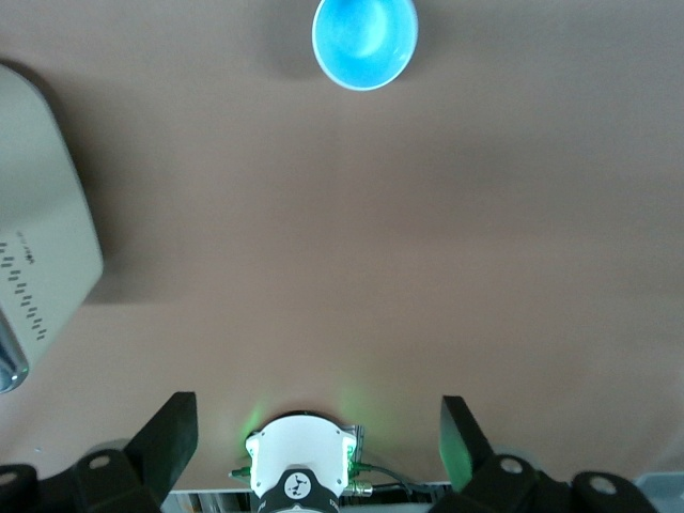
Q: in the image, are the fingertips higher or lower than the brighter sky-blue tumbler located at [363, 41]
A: In the image, the fingertips appear lower than the brighter sky-blue tumbler located at [363, 41].
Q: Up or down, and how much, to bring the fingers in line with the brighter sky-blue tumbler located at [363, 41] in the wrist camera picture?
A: A correction of 23.5 centimetres up.
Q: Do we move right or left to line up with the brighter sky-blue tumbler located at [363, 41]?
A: right
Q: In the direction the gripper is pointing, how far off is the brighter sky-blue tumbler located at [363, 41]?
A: 21.4 centimetres from the fingertips.
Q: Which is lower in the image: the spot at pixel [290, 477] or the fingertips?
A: In the image, the spot at pixel [290, 477] appears lower than the fingertips.
